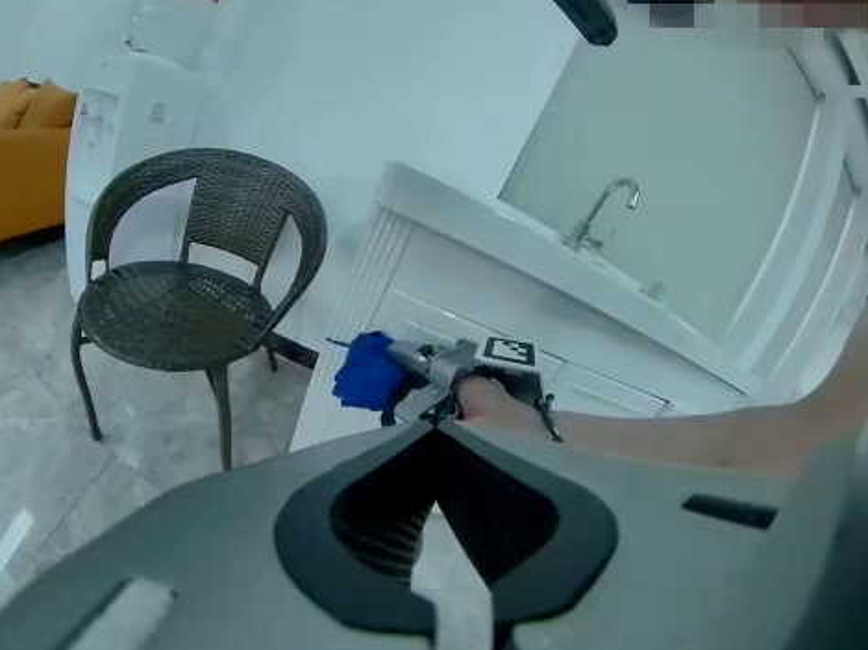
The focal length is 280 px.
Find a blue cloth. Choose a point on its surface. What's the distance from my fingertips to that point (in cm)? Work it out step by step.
Where the fingertips would meet: pixel (458, 416), depth ≈ 11.0 cm
Blue cloth: pixel (369, 376), depth ≈ 30.6 cm
Forward = object depth − fingertip depth = 30.6 − 11.0 = 19.6 cm
Right of the fingertips ≈ -8.9 cm
Down from the fingertips ≈ 4.9 cm
Straight-line distance = √(forward² + right² + down²) = √(19.6² + (-8.9)² + 4.9²) = 22.1 cm
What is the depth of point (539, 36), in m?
0.619
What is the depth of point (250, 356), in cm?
89.9
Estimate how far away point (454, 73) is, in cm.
66.5
